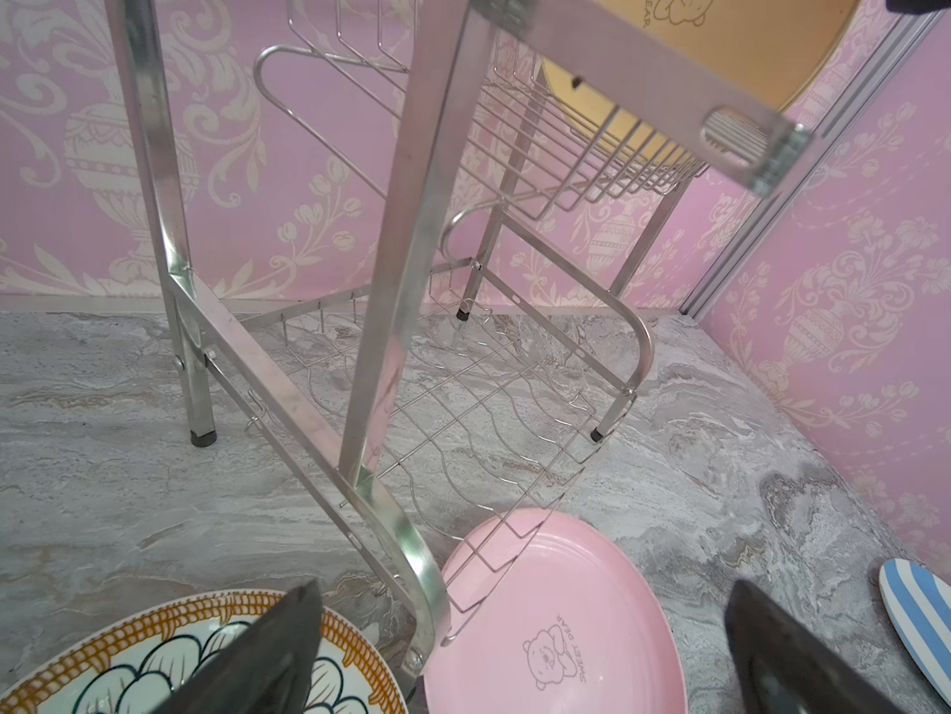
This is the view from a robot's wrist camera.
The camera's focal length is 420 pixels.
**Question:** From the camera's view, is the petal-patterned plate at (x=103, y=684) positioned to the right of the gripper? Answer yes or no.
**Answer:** No.

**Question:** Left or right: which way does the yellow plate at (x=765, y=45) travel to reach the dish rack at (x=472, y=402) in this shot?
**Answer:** Left.

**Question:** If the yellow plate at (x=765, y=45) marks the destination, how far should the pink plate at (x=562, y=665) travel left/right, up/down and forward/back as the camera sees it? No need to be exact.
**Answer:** 112 millimetres right, then 386 millimetres up, then 71 millimetres back.

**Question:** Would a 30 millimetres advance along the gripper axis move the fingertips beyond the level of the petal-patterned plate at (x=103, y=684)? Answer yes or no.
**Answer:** No.

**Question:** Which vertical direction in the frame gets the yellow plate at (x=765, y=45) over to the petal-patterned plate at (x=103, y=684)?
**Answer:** Down.

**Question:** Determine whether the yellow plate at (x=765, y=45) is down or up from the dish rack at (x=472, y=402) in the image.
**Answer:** Up.

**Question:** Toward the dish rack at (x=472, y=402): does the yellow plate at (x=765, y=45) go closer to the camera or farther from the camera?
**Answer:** Farther.

